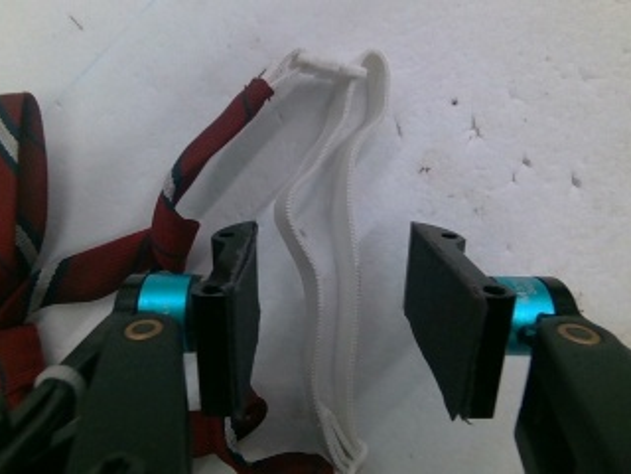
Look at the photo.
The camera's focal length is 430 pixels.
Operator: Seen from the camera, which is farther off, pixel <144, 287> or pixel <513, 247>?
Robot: pixel <513, 247>
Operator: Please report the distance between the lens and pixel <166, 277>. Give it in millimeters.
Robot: 80 mm
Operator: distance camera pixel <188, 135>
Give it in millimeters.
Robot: 114 mm
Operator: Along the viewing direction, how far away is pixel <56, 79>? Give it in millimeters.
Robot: 114 mm
